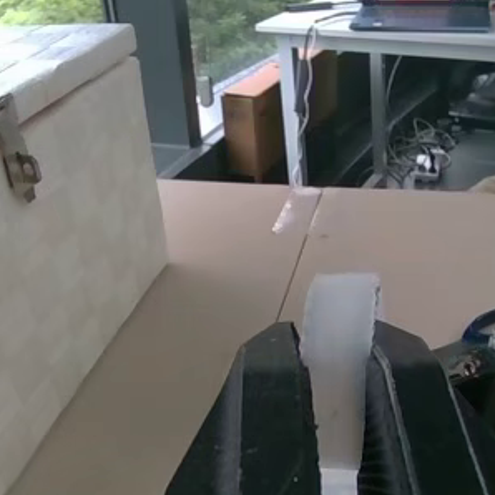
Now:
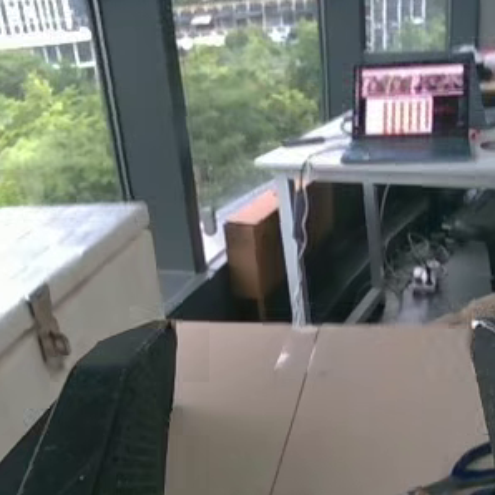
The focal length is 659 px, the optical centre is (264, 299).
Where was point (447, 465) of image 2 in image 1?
[458, 329]
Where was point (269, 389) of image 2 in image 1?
[267, 249]
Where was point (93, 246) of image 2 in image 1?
[70, 61]
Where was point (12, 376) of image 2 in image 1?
out of view
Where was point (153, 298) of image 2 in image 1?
[141, 137]
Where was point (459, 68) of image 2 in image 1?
out of view
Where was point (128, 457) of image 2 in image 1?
on the gripper
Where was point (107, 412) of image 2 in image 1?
on the gripper
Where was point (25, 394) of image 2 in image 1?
out of view
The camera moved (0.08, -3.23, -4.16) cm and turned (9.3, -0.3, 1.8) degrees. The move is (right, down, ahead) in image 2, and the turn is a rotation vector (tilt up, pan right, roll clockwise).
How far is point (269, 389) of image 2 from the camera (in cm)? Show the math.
In image 1: (267, 249)
Lens distortion: small
With the camera's turn undone = (267, 249) rotated by (-9.3, 0.3, -1.8) degrees = (271, 356)
Shift in y = 356 − 389 = -33 px
Pixels from centre = 356 − 299 = 57 px
Depth = (focal length × move down − pixels from centre × move ahead) ÷ shift = (659 × (-3.23) − 57 × (-4.16)) ÷ (-33) = (-2128.57 − (-237.12)) ÷ (-33) = -1891.45 ÷ (-33) = 57.3 cm
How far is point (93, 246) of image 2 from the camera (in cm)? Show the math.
In image 1: (70, 61)
Lens distortion: small
With the camera's turn undone = (70, 61) rotated by (-9.3, 0.3, -1.8) degrees = (76, 182)
Shift in y = 182 − 246 = -64 px
Pixels from centre = 182 − 299 = -117 px
Depth = (focal length × move down − pixels from centre × move ahead) ÷ shift = (659 × (-3.23) − (-117) × (-4.16)) ÷ (-64) = (-2128.57 − 486.72) ÷ (-64) = -2615.29 ÷ (-64) = 40.9 cm
